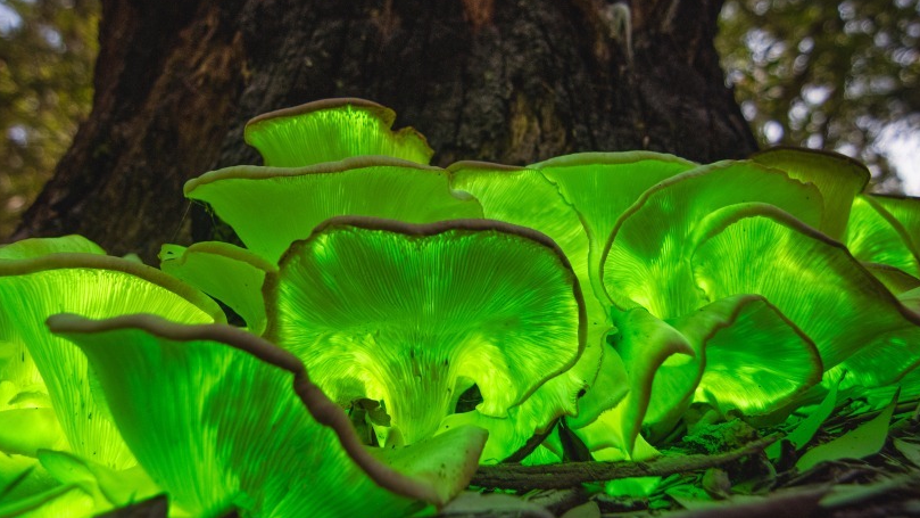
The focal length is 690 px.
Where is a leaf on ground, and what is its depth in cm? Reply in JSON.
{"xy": [744, 512], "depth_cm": 25.4}
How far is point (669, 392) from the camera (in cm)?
35.3
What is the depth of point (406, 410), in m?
0.353
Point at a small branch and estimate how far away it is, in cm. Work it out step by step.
Location: (604, 469)
Endpoints: (470, 483), (779, 437)
Size in the image = √((779 − 470)² + (483 − 437)²) = 312 px
Real size ≈ 14.6 cm
Depth = focal length × real size ÷ size in the image = 690 × 14.6 ÷ 312 = 32.3 cm
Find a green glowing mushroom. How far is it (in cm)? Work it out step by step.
Location: (257, 428)
Endpoints: (49, 322), (441, 503)
Size in the image = √((441 − 49)² + (503 − 322)²) = 432 px
Real size ≈ 16.2 cm
Depth = focal length × real size ÷ size in the image = 690 × 16.2 ÷ 432 = 25.9 cm
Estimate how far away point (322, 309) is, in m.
0.317
